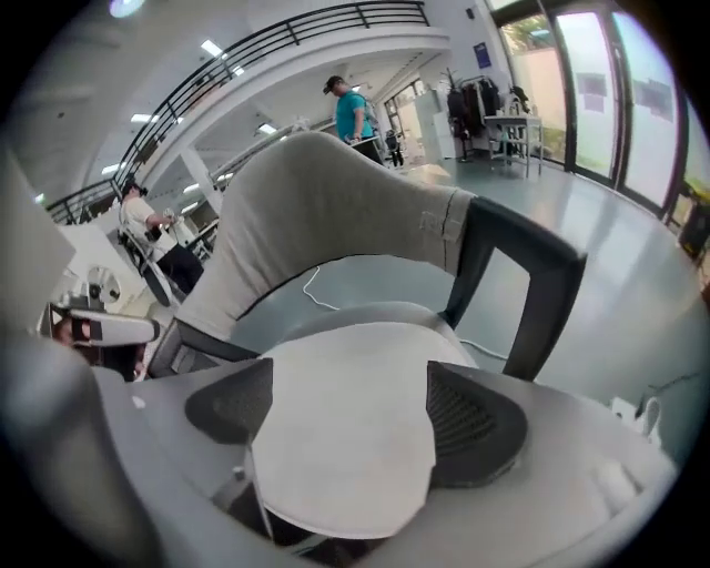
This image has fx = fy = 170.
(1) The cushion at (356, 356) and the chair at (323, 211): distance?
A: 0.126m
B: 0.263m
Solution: B
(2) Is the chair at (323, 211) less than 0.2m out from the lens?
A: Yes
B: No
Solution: B
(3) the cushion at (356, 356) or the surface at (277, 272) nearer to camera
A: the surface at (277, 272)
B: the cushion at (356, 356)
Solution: B
